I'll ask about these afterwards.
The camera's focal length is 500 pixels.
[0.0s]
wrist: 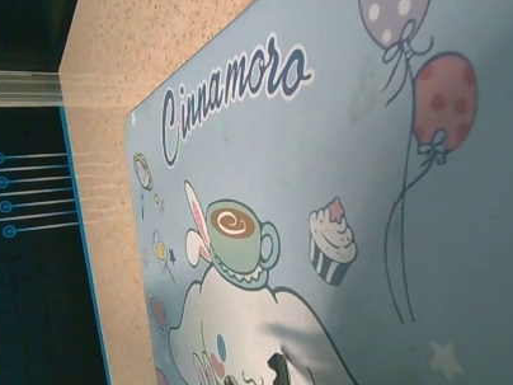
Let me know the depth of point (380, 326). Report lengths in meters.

About 0.090 meters.

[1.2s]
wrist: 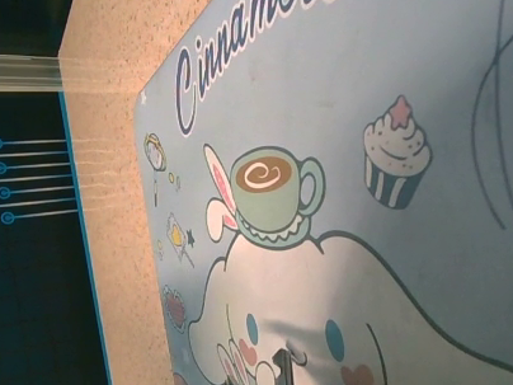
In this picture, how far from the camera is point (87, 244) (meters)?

Approximately 0.745 meters.

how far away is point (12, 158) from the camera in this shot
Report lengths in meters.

Looks like 0.738 meters.

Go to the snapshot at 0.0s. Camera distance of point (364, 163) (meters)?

That's 0.092 meters.

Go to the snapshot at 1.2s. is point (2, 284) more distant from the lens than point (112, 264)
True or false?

true

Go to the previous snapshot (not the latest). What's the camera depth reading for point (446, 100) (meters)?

That's 0.076 meters.

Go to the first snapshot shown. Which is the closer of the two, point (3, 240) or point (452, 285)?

Going with point (452, 285).

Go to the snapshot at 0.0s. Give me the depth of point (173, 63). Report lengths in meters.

I'd say 0.351 meters.

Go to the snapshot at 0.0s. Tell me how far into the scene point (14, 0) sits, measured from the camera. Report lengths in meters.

I'd say 0.599 meters.

